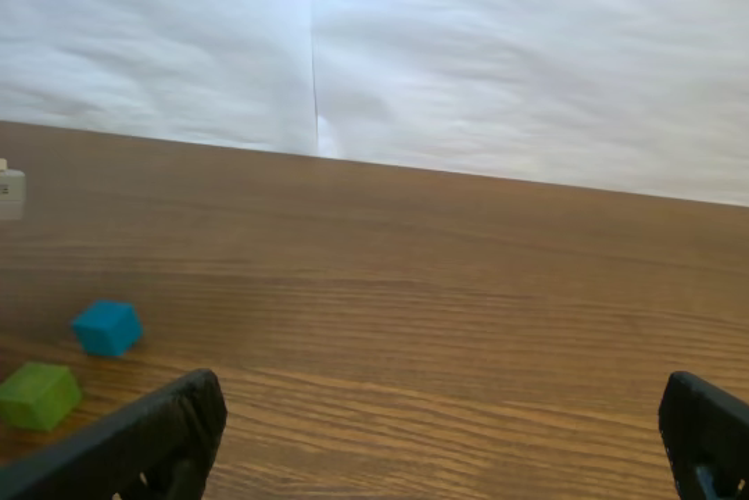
Which side edge, right or left, could the matte green cube at 40,395 reach with the shorter sideways trip?
=> left
On a centred gripper, which side is a bumper pad against the blue cube at 107,328 least needed, left or right?
=> right
